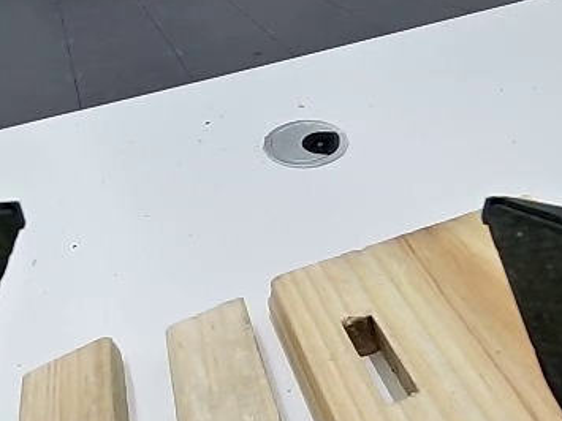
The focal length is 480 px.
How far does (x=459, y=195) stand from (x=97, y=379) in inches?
8.74

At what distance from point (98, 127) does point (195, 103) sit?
0.267 feet

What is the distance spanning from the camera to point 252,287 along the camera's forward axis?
24.8 cm

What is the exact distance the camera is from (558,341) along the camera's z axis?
76 mm

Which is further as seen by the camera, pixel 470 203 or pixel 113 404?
pixel 470 203

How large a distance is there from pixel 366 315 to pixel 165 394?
3.53 inches

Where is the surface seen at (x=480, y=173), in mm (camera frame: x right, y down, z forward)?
(129, -24, 308)

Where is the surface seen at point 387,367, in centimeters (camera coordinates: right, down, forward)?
(4.3, 6.4, 19.5)

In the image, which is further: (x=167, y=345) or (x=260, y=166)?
(x=260, y=166)

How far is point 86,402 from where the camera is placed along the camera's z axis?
0.191 meters

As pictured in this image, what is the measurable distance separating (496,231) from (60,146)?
35.7 cm

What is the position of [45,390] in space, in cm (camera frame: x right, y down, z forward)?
(-9.6, 7.3, 19.7)

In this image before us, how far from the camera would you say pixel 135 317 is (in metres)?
0.237

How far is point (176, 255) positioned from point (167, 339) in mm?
68

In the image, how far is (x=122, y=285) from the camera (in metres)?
0.257

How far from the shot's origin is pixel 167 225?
0.292m

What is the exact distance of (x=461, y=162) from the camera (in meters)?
0.319

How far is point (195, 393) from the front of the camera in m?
0.188

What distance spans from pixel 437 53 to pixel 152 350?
1.246 feet

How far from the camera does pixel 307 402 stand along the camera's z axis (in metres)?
0.192

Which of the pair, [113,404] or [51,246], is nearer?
[113,404]
